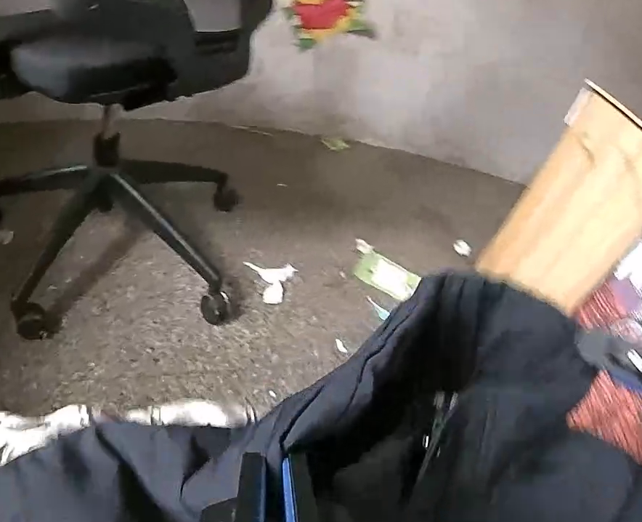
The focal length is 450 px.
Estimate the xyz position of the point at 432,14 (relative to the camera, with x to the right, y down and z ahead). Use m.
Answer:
(0.435, -0.946, 1.480)

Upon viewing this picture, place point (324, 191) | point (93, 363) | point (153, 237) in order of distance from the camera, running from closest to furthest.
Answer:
point (93, 363)
point (153, 237)
point (324, 191)

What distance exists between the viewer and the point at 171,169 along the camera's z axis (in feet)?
3.290

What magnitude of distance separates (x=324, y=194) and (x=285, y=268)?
1.372 feet

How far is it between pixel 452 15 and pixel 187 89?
4.325ft

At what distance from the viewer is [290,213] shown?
1.248m

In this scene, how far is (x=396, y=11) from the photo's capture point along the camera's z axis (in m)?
1.442

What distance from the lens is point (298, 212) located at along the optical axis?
126.1 cm

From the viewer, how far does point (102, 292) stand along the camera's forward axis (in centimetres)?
80.5

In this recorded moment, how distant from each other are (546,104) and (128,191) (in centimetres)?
195.9

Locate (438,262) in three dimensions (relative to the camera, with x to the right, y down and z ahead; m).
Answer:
(0.358, -0.005, 1.344)

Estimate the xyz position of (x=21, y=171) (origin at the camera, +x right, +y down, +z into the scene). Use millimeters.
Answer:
(-812, -291, 1033)

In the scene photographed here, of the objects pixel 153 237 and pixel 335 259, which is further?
pixel 335 259

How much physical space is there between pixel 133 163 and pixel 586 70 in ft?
6.880

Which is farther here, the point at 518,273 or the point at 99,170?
the point at 518,273

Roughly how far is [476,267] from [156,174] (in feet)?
3.240

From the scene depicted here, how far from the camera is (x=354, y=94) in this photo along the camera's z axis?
164.2 centimetres

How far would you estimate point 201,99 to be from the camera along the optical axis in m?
1.456

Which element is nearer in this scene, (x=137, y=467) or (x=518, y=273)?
(x=137, y=467)

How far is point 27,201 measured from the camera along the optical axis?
0.947 m

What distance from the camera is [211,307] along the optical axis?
0.814m

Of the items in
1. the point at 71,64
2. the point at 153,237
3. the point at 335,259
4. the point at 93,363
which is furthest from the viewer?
the point at 335,259

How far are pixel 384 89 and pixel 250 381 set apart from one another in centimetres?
131.8
